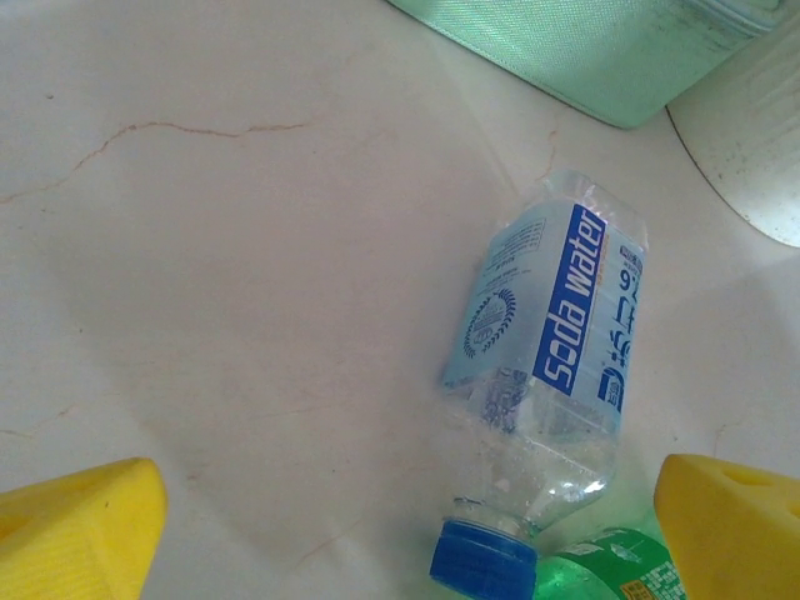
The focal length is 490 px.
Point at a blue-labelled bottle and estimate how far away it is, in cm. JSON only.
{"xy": [538, 368], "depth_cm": 15.6}
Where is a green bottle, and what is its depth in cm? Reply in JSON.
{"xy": [623, 563], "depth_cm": 15.9}
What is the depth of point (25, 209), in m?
0.158
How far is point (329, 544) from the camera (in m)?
0.166
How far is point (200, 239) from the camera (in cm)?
17.9
